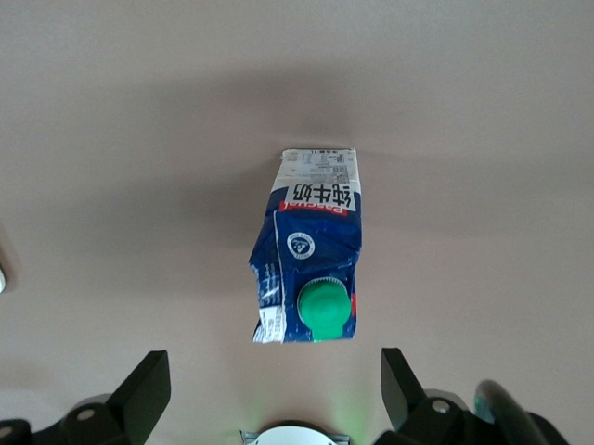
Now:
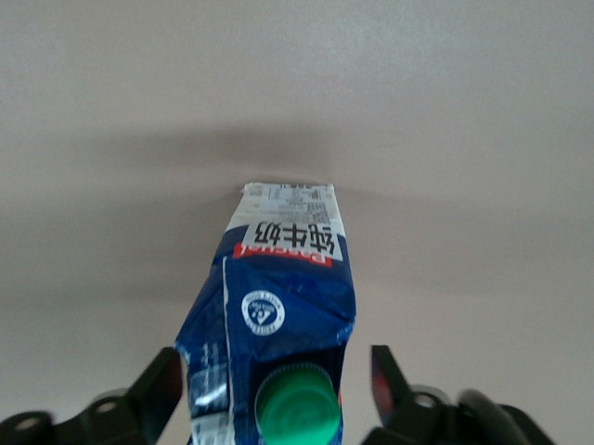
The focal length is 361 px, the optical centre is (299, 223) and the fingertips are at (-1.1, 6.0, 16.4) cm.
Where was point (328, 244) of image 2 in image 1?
[345, 199]
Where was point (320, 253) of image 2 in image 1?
[339, 206]
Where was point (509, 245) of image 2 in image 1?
[508, 193]
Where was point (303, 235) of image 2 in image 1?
[327, 193]
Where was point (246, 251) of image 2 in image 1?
[288, 206]
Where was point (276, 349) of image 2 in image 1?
[309, 267]
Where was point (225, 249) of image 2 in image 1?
[273, 205]
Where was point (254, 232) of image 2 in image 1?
[293, 192]
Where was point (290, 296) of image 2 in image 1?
[318, 235]
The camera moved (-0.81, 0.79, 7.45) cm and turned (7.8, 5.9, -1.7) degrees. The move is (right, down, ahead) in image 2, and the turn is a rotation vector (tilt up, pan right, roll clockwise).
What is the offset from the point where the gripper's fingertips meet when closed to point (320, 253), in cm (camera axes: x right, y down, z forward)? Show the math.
Match in image 1: (339, 206)
Lens distortion: small, but the point shifts too little to triangulate reliably
Depth: about 17.7 cm
Right of the camera = (x - centre x) * depth / focal length = (320 - 299) * 17.7 / 361 = 1.0 cm
Down from the camera = (y - centre y) * depth / focal length = (253 - 223) * 17.7 / 361 = 1.5 cm
From the fingertips = (right, down, depth) - fingertips = (1.0, 1.5, 17.7) - (-1.1, 6.0, 16.4) = (2.1, -4.5, 1.3) cm
Would closing now pinch that exact spot? no
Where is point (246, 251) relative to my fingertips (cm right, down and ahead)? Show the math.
Match in image 1: (288, 206)
Lens distortion: small
Corrected for the turn = (288, 206) rotated by (-7.8, -5.9, 1.7) degrees = (250, 254)
Parallax in x = 250 - 246 = 4 px, too small to triangulate
Depth: about 16.8 cm
Right of the camera = (x - centre x) * depth / focal length = (246 - 299) * 16.8 / 361 = -2.5 cm
Down from the camera = (y - centre y) * depth / focal length = (251 - 223) * 16.8 / 361 = 1.3 cm
From the fingertips = (right, down, depth) - fingertips = (-2.5, 1.3, 16.8) - (-1.1, 6.0, 16.4) = (-1.4, -4.7, 0.4) cm
Would closing now pinch that exact spot? no
